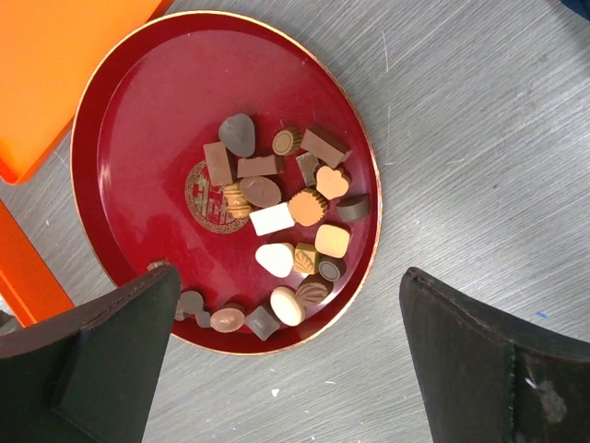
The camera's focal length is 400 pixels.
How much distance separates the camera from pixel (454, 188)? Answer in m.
0.302 metres

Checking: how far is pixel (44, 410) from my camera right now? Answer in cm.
7.0 centimetres

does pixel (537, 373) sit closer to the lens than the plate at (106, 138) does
yep

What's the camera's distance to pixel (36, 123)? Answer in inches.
16.5 inches

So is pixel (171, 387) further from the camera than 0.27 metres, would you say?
yep

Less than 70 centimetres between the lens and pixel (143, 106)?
yep

